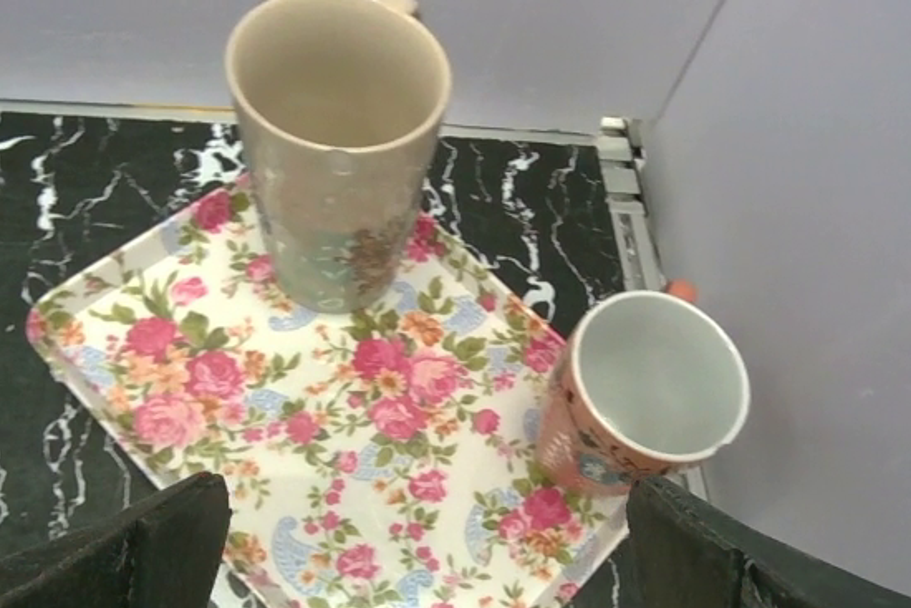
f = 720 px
1. What left-right shift would put the TCP in line with the cup @ (335, 62)? (in centimeters) Reply in plain English.
About 4.7 cm left, I think.
2. Would you say the floral tray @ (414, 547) is less than 10 cm from the gripper's fingertips? Reply YES or NO.
NO.
3. How much does the wrist need to advance for the fingertips to be even with the cup @ (335, 62)? (in centimeters) Reply in plain English.
24.8 cm or so.
